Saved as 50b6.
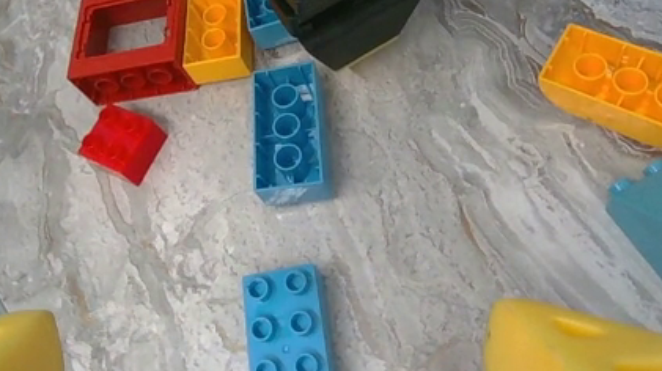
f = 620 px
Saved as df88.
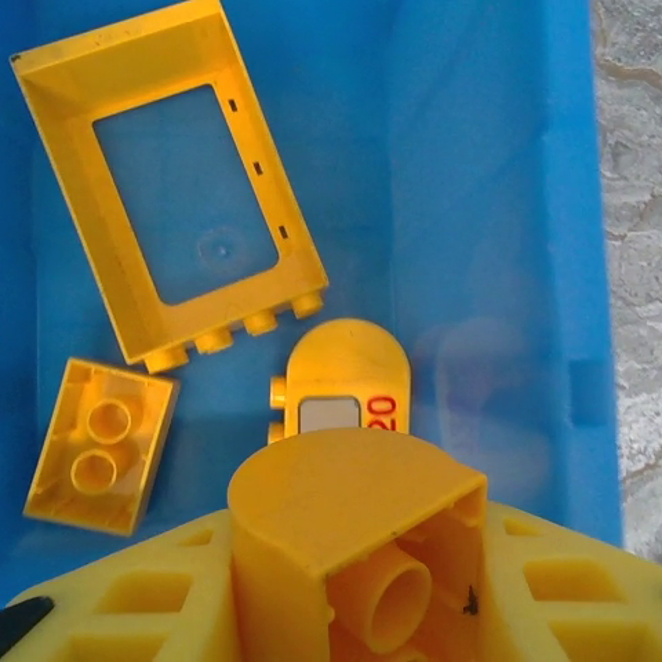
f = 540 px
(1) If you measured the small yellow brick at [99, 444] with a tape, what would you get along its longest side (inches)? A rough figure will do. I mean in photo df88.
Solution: 2in
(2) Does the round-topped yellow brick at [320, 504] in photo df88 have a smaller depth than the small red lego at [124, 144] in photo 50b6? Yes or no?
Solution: yes
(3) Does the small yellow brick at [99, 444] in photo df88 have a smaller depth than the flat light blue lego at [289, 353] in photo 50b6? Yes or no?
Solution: yes
